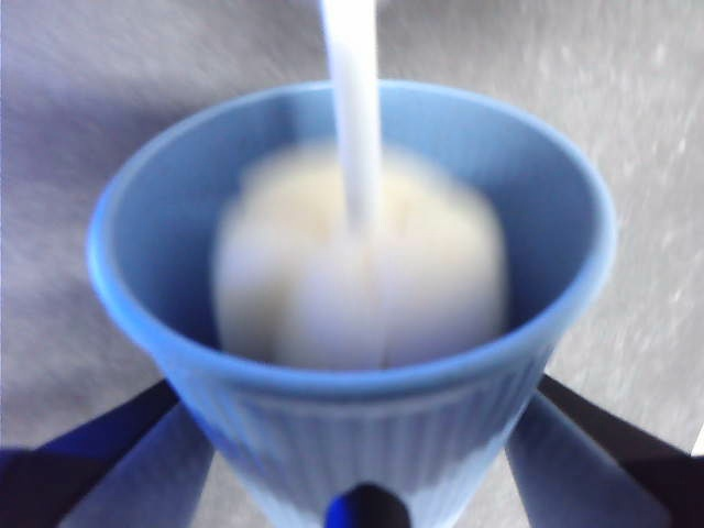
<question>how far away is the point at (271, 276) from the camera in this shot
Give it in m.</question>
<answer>0.108</answer>
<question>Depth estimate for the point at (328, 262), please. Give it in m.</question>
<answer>0.110</answer>
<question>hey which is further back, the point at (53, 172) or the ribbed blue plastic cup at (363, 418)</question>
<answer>point at (53, 172)</answer>
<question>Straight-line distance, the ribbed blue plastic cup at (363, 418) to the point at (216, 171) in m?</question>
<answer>0.065</answer>
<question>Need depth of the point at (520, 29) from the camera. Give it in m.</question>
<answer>0.201</answer>
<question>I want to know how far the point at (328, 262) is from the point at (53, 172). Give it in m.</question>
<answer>0.072</answer>
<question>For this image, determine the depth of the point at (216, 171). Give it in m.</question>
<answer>0.102</answer>
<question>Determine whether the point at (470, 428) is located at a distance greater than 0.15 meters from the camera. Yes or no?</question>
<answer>No.</answer>
